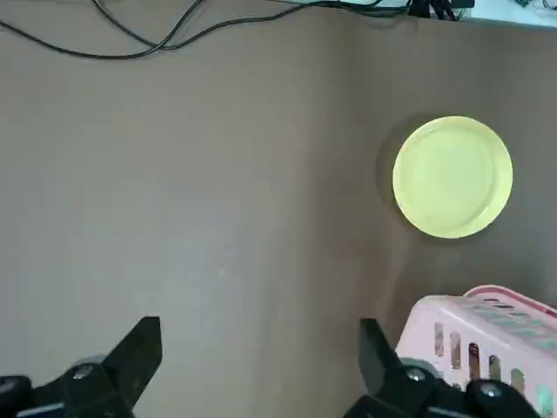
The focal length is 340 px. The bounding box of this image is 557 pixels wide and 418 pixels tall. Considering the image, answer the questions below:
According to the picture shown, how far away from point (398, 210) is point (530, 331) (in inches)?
9.47

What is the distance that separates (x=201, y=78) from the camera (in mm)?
518

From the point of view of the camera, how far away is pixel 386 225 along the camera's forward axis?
53.6 cm

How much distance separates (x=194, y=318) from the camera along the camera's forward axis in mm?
540

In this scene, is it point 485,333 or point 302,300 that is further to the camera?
point 302,300

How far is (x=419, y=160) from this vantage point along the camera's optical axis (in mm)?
526

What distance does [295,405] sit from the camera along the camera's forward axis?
55.1 centimetres

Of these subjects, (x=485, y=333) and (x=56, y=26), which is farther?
(x=56, y=26)

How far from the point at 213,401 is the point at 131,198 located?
1.159ft

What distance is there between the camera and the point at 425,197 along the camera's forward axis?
530 millimetres

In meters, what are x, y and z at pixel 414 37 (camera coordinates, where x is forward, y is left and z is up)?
(0.519, -0.209, 0.273)

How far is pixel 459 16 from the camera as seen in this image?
521mm

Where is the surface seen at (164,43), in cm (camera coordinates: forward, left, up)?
(51.3, 17.6, 26.0)

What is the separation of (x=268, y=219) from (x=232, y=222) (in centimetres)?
5.6

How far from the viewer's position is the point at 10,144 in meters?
0.52

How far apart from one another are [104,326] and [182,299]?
13.4 cm

